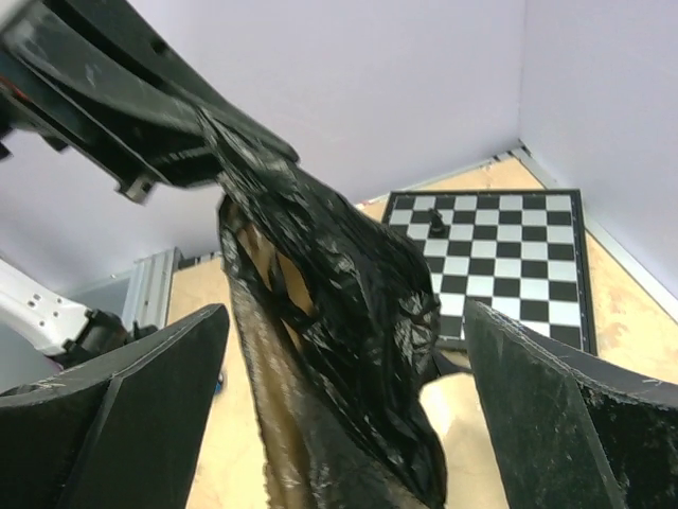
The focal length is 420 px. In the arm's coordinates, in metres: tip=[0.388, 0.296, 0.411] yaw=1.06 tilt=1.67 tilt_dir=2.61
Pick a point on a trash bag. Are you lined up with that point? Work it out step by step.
Trash bag: pixel (337, 306)
Where the gripper would land if it went straight down: (366, 368)
Gap right in the image ≈ -0.009 m
Gap up in the image ≈ 0.019 m
Image right, in the arm's axes = (cos(yaw), sin(yaw)) = (cos(1.06), sin(1.06)) = (0.489, 0.872)
Image up, in the arm's axes = (-sin(yaw), cos(yaw)) = (-0.872, 0.489)
Move = gap right × image right + gap up × image up = -0.009 × (0.489, 0.872) + 0.019 × (-0.872, 0.489) = (-0.021, 0.001) m
Goal = tip + move = (0.388, 0.296) + (-0.021, 0.001) = (0.367, 0.297) m
Length of the move = √((-0.021)² + 0.001²) = 0.021 m
Lined up (within 0.02 m)? 0.021 ≥ 0.02, so no
